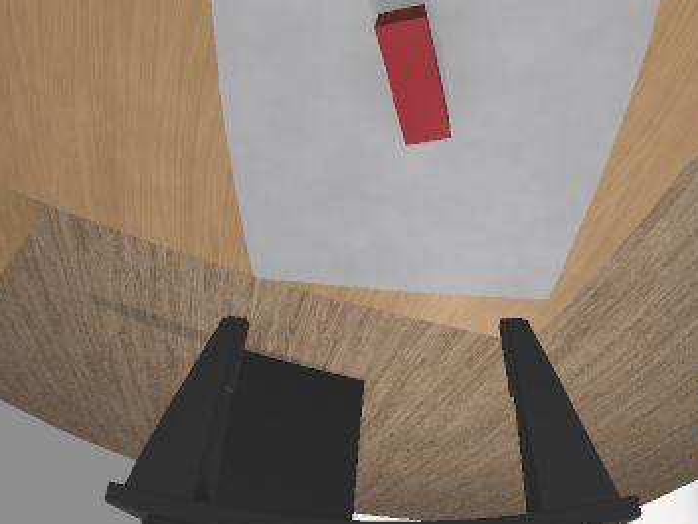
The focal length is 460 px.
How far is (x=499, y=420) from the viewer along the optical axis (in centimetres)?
219.6

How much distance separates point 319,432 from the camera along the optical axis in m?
1.752

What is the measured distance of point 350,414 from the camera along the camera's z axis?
1839 millimetres

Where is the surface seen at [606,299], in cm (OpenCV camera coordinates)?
(89.8, 15.4, 143.2)

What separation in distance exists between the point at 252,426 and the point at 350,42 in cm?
162.5

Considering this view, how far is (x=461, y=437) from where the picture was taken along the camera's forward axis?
2.400 m

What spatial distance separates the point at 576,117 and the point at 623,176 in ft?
0.315

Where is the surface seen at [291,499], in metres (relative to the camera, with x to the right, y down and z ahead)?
(-0.231, 0.880, 1.541)

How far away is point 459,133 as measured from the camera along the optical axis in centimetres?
39.1

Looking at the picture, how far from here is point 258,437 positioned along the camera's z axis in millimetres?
1666

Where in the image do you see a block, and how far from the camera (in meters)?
(414,74), 0.318 meters

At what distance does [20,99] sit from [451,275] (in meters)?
0.557

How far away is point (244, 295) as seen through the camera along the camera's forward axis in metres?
1.619

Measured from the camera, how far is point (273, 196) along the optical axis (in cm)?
47.3
